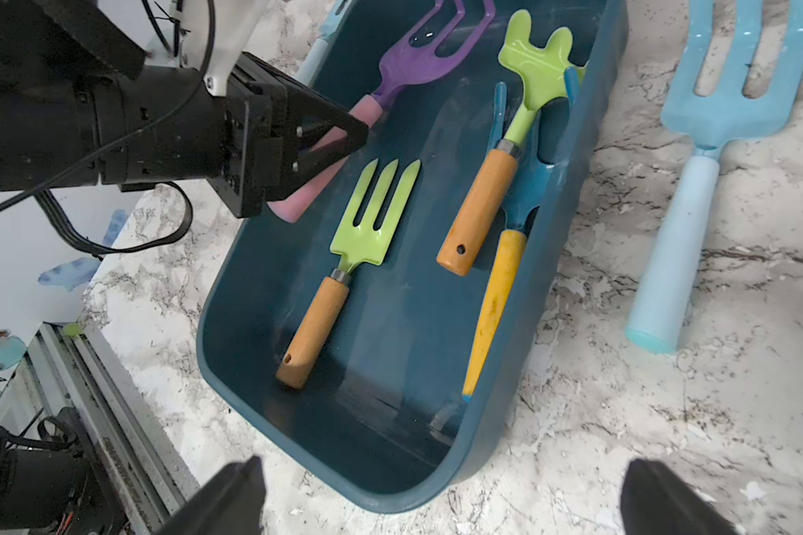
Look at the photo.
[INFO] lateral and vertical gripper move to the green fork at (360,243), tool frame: Left by 6 cm, then down by 9 cm.
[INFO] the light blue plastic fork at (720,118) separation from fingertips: 26 cm.
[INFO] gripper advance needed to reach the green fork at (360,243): 27 cm.
